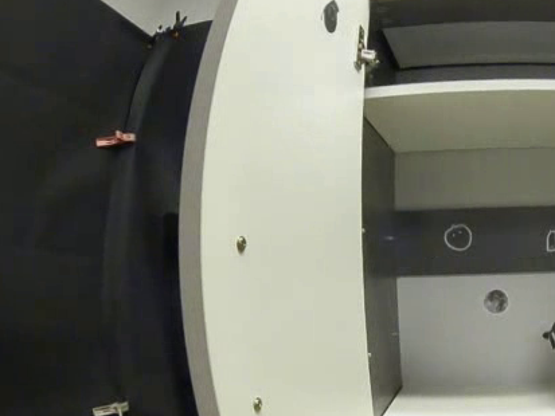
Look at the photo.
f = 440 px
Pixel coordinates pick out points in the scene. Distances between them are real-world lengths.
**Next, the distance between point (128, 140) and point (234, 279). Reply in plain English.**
Somewhere around 1.006 meters.

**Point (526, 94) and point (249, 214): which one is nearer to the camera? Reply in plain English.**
Point (249, 214) is nearer.

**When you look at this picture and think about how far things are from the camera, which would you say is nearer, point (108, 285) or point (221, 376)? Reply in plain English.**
Looks like point (221, 376).

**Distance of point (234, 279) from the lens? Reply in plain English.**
Close to 0.231 meters.

